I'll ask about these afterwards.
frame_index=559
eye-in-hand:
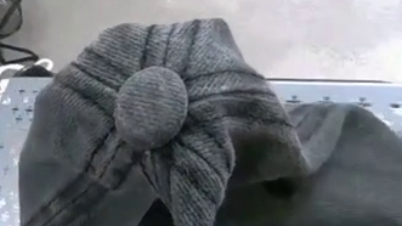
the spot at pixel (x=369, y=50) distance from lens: 1.3 meters
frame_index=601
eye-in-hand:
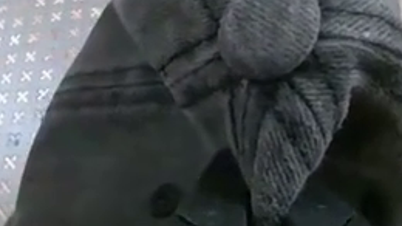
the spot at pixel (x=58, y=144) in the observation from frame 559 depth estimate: 0.1 meters
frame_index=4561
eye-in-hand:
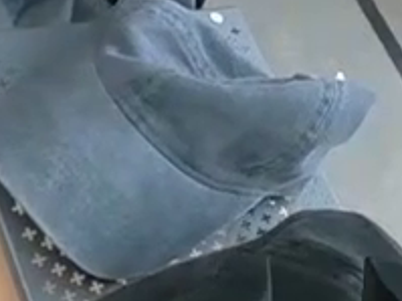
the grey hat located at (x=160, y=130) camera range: 0.3 meters
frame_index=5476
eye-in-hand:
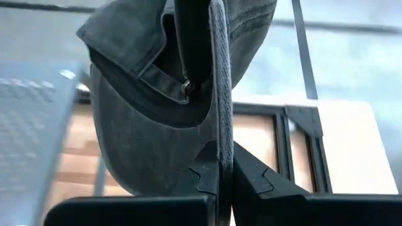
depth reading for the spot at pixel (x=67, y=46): 1.6 meters
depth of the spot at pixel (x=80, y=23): 1.7 meters
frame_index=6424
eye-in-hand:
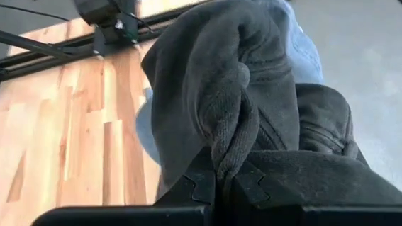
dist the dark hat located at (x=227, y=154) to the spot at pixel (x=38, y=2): 1.0 meters
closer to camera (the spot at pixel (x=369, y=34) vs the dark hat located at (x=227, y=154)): The dark hat located at (x=227, y=154)
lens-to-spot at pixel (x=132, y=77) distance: 0.6 meters
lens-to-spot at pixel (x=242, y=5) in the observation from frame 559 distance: 1.6 meters
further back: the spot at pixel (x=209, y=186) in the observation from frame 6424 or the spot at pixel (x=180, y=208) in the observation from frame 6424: The spot at pixel (x=209, y=186) in the observation from frame 6424
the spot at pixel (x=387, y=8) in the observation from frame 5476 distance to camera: 1.8 meters
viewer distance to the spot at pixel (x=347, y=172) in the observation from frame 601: 0.1 meters
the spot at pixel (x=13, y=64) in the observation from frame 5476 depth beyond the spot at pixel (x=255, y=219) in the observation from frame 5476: 0.2 meters
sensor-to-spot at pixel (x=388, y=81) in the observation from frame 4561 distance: 2.0 meters
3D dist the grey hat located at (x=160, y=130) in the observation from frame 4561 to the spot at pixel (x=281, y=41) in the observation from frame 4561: 1.7 meters
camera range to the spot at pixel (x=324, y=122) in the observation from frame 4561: 0.3 meters
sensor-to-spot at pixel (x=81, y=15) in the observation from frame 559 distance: 1.9 meters
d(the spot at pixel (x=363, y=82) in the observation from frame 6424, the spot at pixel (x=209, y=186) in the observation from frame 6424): 1.6 meters
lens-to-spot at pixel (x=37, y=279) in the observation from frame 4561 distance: 0.3 meters
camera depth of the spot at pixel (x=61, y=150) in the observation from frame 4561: 0.3 meters
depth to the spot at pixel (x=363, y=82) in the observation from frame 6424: 1.4 meters
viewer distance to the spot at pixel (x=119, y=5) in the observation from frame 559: 1.9 meters
